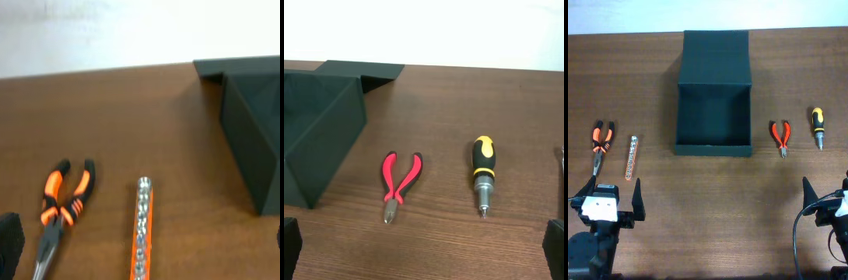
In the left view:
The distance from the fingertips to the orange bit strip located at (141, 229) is 17.7 centimeters.
